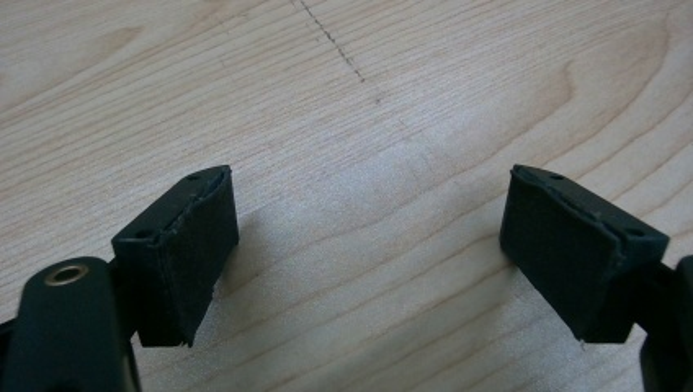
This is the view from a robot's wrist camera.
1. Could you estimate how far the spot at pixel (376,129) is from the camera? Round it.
12 centimetres.
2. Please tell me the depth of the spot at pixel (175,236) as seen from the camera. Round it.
6 centimetres.
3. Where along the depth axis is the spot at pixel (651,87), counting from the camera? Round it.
13 centimetres.
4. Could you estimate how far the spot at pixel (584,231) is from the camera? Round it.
7 centimetres.
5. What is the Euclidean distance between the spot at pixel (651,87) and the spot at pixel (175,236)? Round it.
16 centimetres.
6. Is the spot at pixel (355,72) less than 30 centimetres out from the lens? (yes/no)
Yes.
